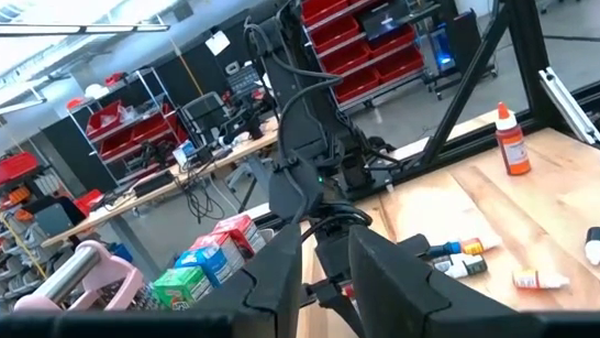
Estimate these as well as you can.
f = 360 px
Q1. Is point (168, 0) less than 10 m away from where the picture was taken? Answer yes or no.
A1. Yes

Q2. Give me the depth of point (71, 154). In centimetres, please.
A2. Depth: 479.1 cm.

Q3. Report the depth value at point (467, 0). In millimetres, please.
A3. Roughly 3925 mm from the viewpoint.

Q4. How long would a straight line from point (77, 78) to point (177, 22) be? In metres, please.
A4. They're about 1.499 m apart.

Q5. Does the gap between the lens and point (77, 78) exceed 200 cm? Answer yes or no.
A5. Yes

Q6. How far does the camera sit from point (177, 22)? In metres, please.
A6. 4.372 m, roughly.

